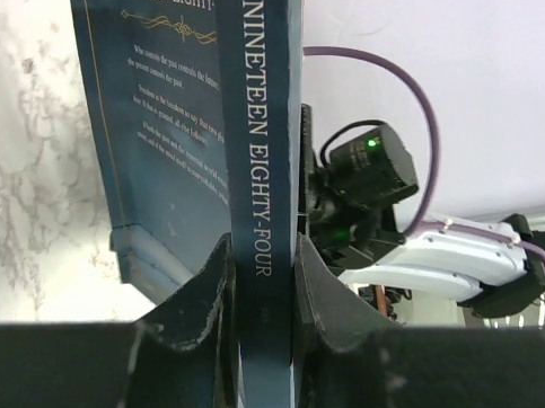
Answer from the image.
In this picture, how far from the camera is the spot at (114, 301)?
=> 347 mm
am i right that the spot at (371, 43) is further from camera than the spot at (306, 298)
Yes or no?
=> yes
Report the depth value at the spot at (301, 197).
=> 287 mm
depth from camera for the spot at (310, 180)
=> 359 mm
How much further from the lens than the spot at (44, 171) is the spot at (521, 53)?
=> 360 mm
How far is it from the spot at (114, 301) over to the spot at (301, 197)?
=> 174 mm
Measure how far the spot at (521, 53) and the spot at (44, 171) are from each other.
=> 673 mm
